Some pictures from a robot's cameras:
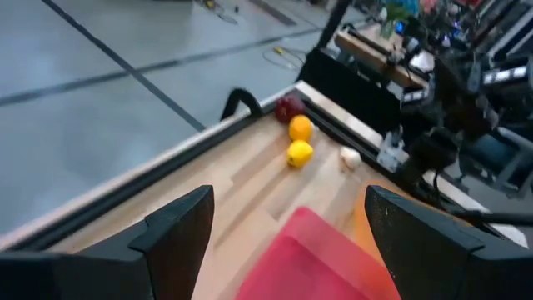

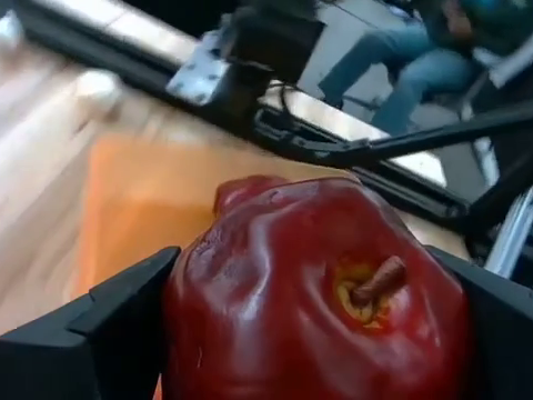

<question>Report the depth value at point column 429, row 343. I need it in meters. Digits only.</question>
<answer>0.07</answer>
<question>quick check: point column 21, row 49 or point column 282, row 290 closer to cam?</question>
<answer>point column 282, row 290</answer>
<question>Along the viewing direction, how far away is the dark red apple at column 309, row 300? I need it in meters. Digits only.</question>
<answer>0.06</answer>
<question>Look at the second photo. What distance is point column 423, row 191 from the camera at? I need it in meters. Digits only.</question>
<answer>0.52</answer>
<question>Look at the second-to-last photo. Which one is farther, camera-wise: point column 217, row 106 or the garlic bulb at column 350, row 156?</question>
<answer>point column 217, row 106</answer>
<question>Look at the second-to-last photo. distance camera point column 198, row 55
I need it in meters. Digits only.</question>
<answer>2.59</answer>
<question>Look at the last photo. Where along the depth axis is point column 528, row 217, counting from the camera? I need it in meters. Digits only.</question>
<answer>0.44</answer>
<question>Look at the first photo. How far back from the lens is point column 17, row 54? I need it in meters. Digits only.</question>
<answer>1.76</answer>
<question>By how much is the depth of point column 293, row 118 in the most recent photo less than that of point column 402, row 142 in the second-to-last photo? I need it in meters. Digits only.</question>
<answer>0.29</answer>
